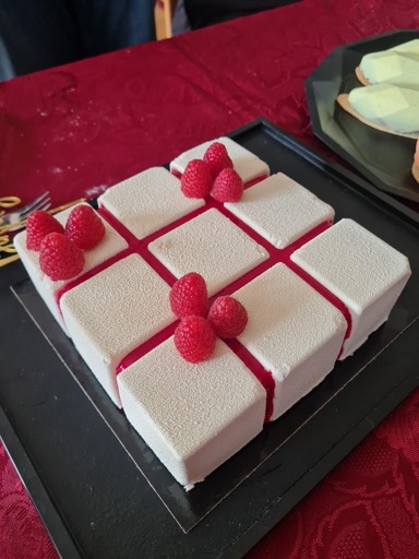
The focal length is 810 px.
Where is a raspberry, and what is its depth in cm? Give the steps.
Location: (60, 257)
Edges: (46, 236), (73, 276)
Size in the image = √((73 − 46)² + (276 − 236)²) = 48 px
Actual size ≈ 2.7 cm
Depth = focal length × actual size / size in the image = 810 × 2.7 / 48 = 45.6 cm
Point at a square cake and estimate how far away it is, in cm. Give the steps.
Location: (215, 301)
Edges: (61, 324), (408, 272)
Size in the image = √((408 − 61)² + (324 − 272)²) = 351 px
Actual size ≈ 19.3 cm
Depth = focal length × actual size / size in the image = 810 × 19.3 / 351 = 44.5 cm
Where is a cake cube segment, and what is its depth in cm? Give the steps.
Location: (290, 333)
Edges: (274, 265), (306, 393)
Size in the image = √((306 − 274)² + (393 − 265)²) = 132 px
Actual size ≈ 7.1 cm
Depth = focal length × actual size / size in the image = 810 × 7.1 / 132 = 43.6 cm
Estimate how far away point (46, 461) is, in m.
0.44
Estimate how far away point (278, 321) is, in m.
0.44
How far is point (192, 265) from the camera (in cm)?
46.2
